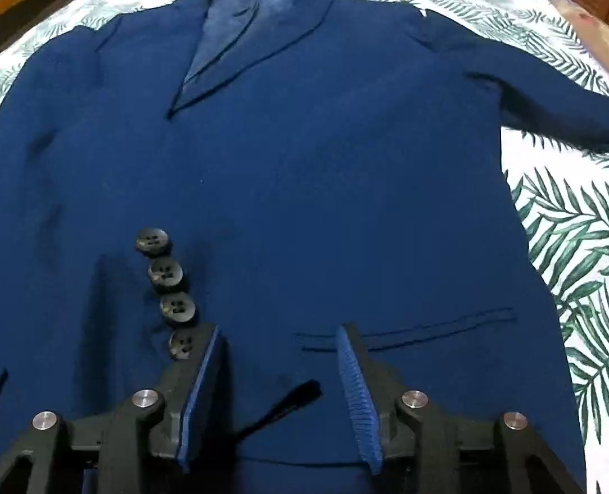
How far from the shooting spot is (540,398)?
0.097m

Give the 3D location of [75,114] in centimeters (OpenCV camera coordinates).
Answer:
(-17.7, -10.5, 21.3)

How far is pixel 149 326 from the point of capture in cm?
11.9

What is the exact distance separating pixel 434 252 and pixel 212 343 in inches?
3.74

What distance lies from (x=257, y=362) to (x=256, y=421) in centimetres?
2.0

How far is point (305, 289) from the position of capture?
0.130 meters

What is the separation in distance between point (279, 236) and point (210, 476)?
0.321 ft

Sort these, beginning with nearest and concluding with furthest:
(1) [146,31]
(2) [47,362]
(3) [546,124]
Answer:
(2) [47,362]
(3) [546,124]
(1) [146,31]

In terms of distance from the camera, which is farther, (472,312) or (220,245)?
(220,245)

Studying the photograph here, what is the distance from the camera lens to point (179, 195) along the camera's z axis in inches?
6.44

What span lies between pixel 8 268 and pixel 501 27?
549 millimetres

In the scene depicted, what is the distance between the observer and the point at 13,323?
120 mm

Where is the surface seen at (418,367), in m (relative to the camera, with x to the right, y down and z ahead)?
(0.040, 0.041, 0.109)

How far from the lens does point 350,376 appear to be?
9.9 cm

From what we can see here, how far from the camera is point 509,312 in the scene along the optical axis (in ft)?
0.383

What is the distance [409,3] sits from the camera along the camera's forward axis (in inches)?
12.52

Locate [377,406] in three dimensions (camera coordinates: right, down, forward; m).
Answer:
(0.018, 0.039, 0.077)

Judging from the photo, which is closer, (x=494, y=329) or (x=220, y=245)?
(x=494, y=329)

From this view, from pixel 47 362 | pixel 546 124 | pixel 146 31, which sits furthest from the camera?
pixel 146 31

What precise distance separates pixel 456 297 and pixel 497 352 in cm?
2.7

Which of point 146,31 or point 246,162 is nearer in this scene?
point 246,162

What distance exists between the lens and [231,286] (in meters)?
0.130

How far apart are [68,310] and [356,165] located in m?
0.153
